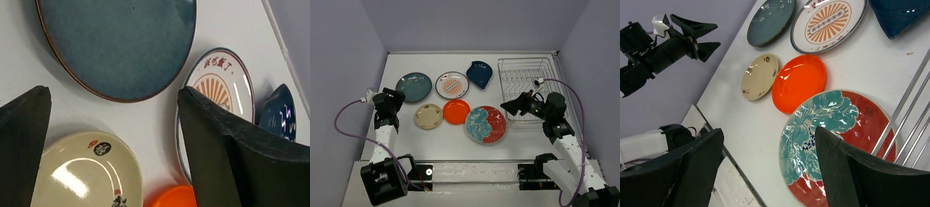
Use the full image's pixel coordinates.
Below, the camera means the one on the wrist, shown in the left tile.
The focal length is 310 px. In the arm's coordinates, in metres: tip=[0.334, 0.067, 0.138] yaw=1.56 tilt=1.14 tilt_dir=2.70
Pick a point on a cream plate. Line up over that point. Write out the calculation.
Cream plate: pixel (85, 187)
Going straight down, the gripper lands at: (9, 89)
Offset right in the image ≈ 0.074 m
Offset up in the image ≈ -0.093 m
Image right, in the arm's axes = (cos(yaw), sin(yaw)) = (cos(1.56), sin(1.56)) = (0.011, 1.000)
Image up, in the arm's axes = (-sin(yaw), cos(yaw)) = (-1.000, 0.011)
Move = offset right × image right + offset up × image up = 0.074 × (0.011, 1.000) + (-0.093) × (-1.000, 0.011) = (0.094, 0.073) m
Target = tip + move = (0.334, 0.067) + (0.094, 0.073) = (0.428, 0.140) m
Length of the move = √(0.094² + 0.073²) = 0.119 m
Already lined up (within 0.02 m)? 0.119 ≥ 0.02, so no
